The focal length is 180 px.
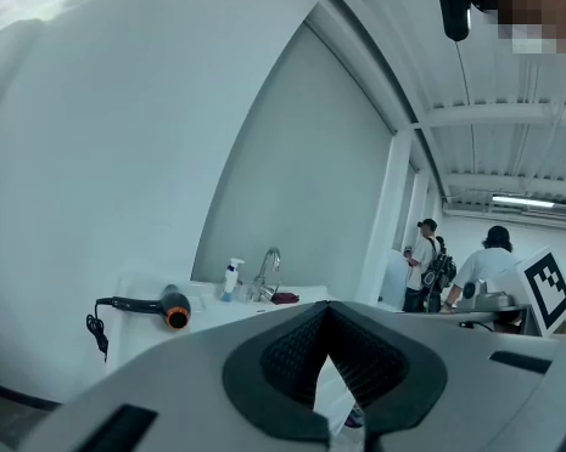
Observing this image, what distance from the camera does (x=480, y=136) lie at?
143.5cm

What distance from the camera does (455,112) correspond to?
4.335 ft

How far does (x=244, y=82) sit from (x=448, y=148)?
313.4cm

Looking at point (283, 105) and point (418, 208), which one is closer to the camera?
point (283, 105)

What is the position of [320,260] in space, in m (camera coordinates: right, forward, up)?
(0.272, 1.330, -0.259)

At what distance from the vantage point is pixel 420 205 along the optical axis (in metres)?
2.343

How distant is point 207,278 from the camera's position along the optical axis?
0.879 meters

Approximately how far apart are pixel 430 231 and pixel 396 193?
0.852m

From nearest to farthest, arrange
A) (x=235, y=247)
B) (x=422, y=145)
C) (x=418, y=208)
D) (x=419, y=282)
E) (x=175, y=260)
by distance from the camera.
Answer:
(x=175, y=260) → (x=235, y=247) → (x=419, y=282) → (x=422, y=145) → (x=418, y=208)

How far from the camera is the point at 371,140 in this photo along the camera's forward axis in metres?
1.585

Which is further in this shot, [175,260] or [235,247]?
[235,247]

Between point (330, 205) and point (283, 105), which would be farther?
point (330, 205)

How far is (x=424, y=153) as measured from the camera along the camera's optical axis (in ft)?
6.987

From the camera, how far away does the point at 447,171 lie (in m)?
2.541

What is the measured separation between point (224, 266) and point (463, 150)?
346.5 centimetres

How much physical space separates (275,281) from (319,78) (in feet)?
4.715

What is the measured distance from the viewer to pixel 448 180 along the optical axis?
259.2 cm

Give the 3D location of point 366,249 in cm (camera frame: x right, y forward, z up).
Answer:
(84.6, 173.9, -25.2)

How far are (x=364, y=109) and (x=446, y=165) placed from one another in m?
2.368

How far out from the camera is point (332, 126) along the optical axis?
123.8 centimetres

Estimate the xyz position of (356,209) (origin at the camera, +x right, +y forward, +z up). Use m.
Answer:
(0.641, 1.533, 0.145)

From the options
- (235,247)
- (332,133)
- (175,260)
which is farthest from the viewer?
(332,133)

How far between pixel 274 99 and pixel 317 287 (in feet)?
3.853
